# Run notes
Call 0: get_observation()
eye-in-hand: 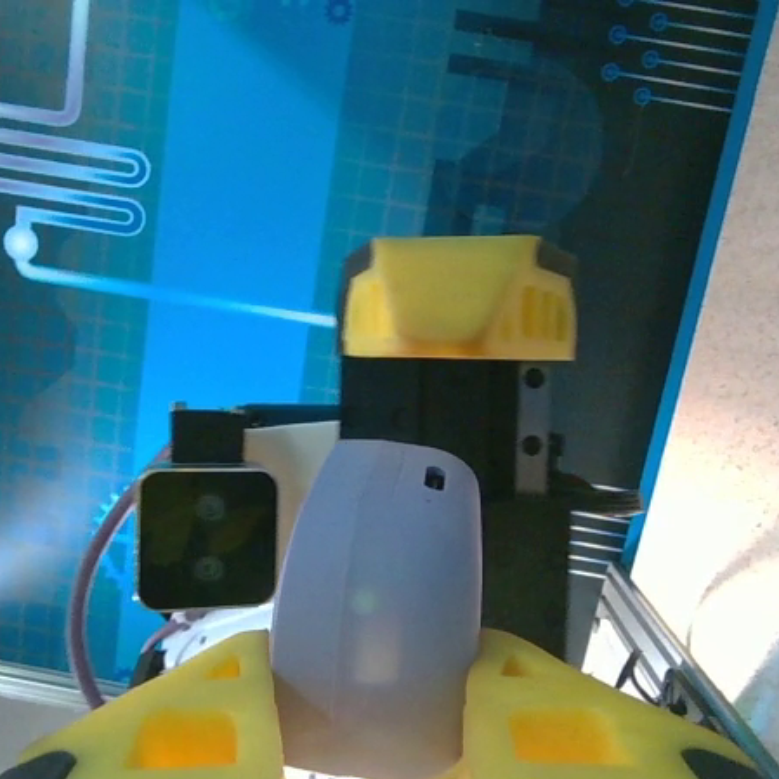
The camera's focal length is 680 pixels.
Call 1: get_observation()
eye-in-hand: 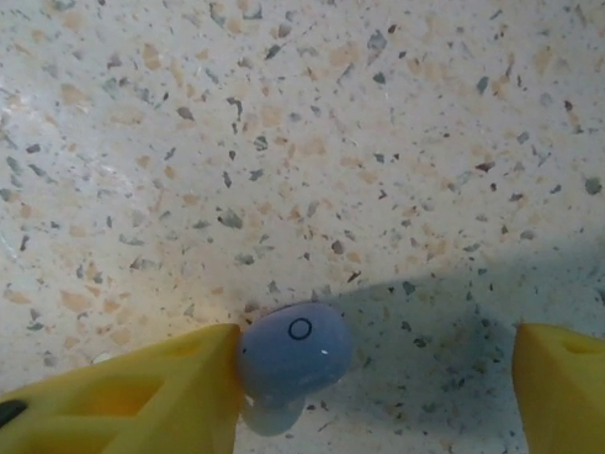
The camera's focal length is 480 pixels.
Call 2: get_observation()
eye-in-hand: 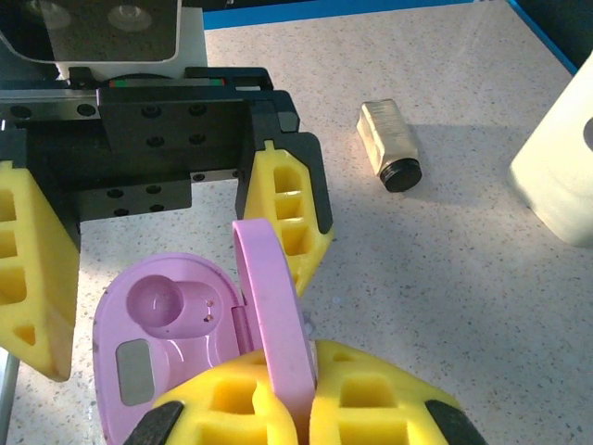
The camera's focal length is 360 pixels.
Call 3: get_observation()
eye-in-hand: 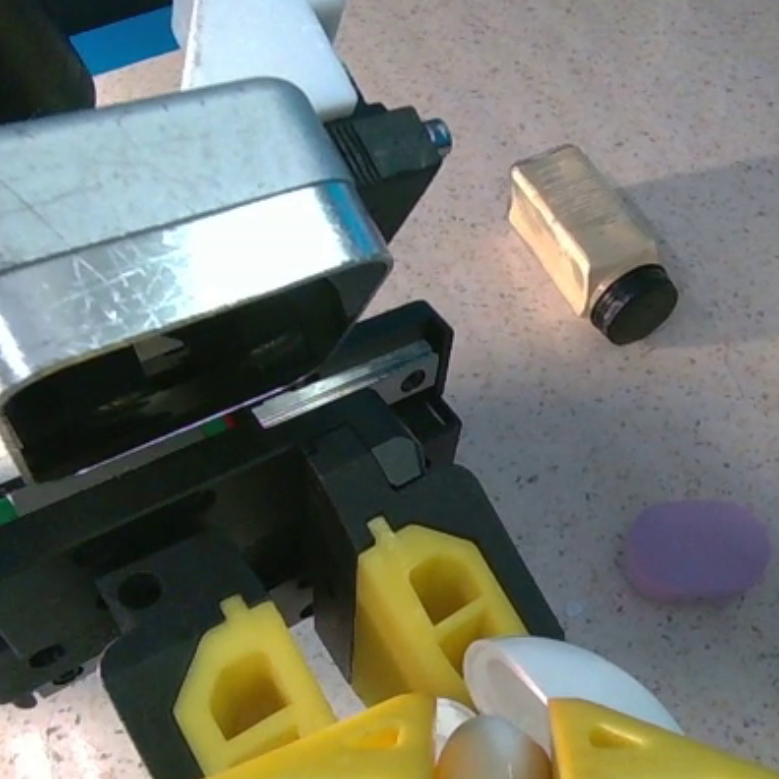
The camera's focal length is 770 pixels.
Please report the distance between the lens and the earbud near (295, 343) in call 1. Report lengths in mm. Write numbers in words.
eighty-four millimetres
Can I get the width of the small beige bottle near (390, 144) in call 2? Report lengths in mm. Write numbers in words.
fifty-three millimetres
